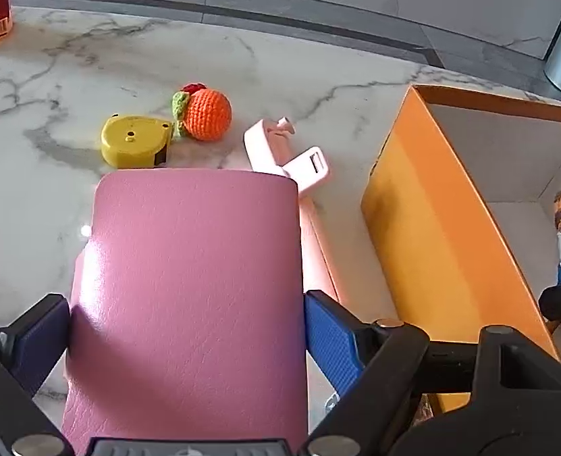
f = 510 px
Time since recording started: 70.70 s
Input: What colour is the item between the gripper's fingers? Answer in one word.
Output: Pink
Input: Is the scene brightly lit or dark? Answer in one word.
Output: Bright
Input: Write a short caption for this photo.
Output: Robot gripper at a marble tabletop
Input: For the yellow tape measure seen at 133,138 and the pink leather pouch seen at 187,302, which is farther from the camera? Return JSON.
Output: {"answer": "yellow tape measure"}
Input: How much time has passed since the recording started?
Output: 70.70 s
